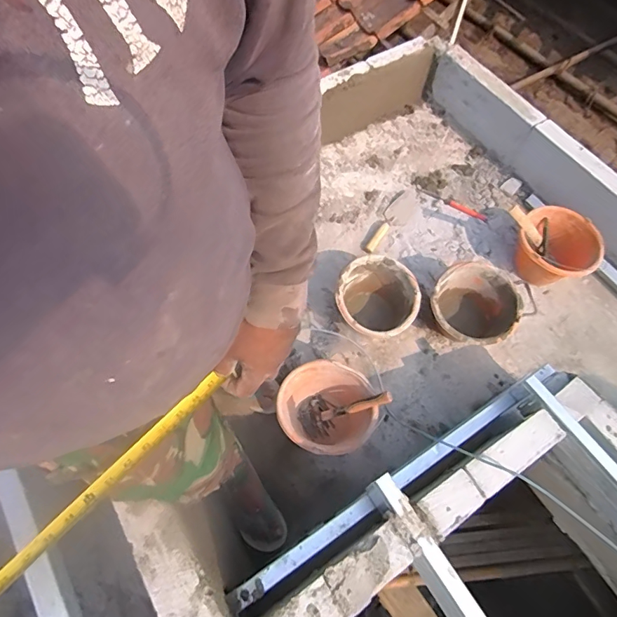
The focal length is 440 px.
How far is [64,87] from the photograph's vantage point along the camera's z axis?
142 millimetres

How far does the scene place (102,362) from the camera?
240mm

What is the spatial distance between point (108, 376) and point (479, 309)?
140.7 centimetres

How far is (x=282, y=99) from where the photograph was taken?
35.7 cm

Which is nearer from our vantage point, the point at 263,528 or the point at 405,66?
the point at 263,528

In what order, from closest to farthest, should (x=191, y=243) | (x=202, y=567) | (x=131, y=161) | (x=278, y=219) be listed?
1. (x=131, y=161)
2. (x=191, y=243)
3. (x=278, y=219)
4. (x=202, y=567)

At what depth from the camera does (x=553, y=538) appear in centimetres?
231.7

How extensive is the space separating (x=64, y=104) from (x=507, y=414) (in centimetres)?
113.0

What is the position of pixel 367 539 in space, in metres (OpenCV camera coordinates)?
(0.105, 0.416, 0.787)

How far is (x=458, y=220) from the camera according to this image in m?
1.648

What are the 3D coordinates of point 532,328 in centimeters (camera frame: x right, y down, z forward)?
(75.2, 6.7, 146.8)

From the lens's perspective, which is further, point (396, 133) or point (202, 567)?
point (396, 133)

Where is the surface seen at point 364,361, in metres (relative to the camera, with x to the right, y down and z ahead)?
(0.180, 0.169, 1.398)

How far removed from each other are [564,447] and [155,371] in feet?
3.638

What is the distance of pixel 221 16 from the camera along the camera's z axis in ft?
0.587

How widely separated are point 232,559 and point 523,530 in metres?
1.940

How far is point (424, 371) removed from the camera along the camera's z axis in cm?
138.8

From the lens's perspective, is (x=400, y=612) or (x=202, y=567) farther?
(x=400, y=612)

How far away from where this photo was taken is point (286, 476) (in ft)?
4.147

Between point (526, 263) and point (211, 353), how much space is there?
4.662 feet

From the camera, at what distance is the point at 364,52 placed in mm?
2293

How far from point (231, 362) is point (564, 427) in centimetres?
91.1

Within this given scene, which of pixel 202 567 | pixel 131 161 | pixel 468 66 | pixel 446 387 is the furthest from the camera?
pixel 468 66
